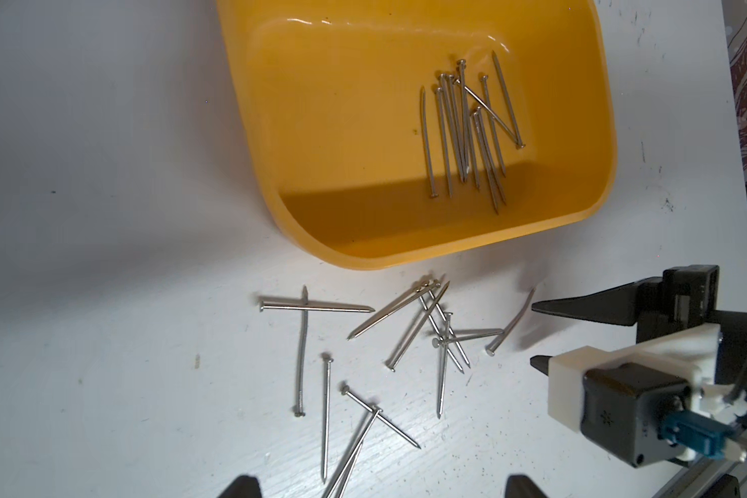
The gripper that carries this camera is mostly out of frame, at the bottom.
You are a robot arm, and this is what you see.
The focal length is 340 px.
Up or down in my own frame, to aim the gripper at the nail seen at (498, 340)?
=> Down
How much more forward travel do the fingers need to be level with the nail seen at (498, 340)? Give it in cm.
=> About 17.2cm
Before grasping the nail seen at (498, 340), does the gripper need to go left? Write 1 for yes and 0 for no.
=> 0
